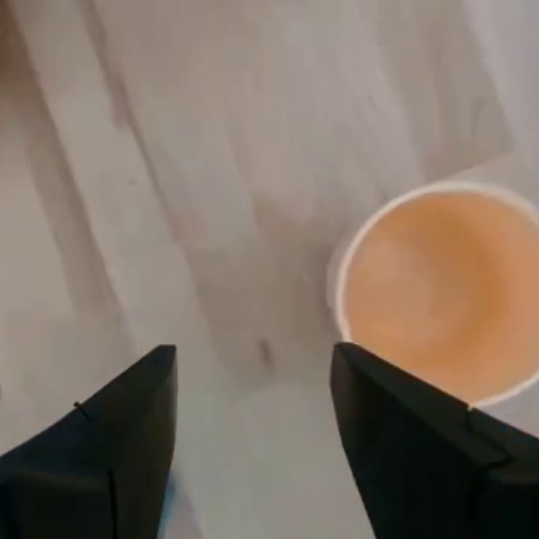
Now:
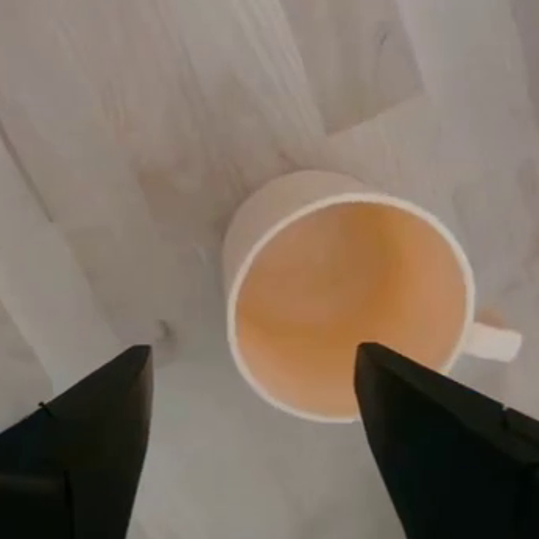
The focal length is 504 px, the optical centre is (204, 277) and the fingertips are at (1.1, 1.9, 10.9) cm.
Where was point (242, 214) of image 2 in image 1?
[342, 240]
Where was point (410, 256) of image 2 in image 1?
[511, 262]
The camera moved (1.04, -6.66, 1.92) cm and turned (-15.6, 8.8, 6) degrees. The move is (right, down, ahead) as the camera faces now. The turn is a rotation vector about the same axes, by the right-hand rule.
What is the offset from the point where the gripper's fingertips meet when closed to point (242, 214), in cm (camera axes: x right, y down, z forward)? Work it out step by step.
In image 1: (342, 240)
Lens distortion: small
With the camera's turn undone = (342, 240) rotated by (15.6, -8.8, -6) degrees = (255, 88)
Parallax in y = 88 - 214 = -126 px
Pixels from centre = 88 - 277 = -189 px
Depth = (focal length * move down - pixels from centre * move ahead) / parallax = (504 * (-6.66) - (-189) * 1.92) / (-126) = (-3356.64 - (-362.88)) / (-126) = -2993.76 / (-126) = 23.8 cm
Right of the camera = (x - centre x) * depth / focal length = (242 - 204) * 23.8 / 504 = 1.8 cm
Down from the camera = (y - centre y) * depth / focal length = (214 - 277) * 23.8 / 504 = -3.0 cm
Offset = (right, down, depth) - fingertips = (1.8, -3.0, 23.8) - (1.1, 1.9, 10.9) = (0.7, -4.9, 12.9) cm
Would the fingertips close on that exact spot? no
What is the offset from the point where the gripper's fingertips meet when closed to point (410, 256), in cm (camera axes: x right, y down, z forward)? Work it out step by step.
In image 1: (511, 262)
Lens distortion: small
With the camera's turn undone = (511, 262) rotated by (15.6, -8.8, -6) degrees = (416, 99)
Parallax in y = 99 - 256 = -157 px
Pixels from centre = 99 - 277 = -178 px
Depth = (focal length * move down - pixels from centre * move ahead) / parallax = (504 * (-6.66) - (-178) * 1.92) / (-157) = (-3356.64 - (-341.76)) / (-157) = -3014.88 / (-157) = 19.2 cm
Right of the camera = (x - centre x) * depth / focal length = (410 - 204) * 19.2 / 504 = 7.8 cm
Down from the camera = (y - centre y) * depth / focal length = (256 - 277) * 19.2 / 504 = -0.8 cm
Offset = (right, down, depth) - fingertips = (7.8, -0.8, 19.2) - (1.1, 1.9, 10.9) = (6.7, -2.7, 8.3) cm
Would the fingertips close on that exact spot? no
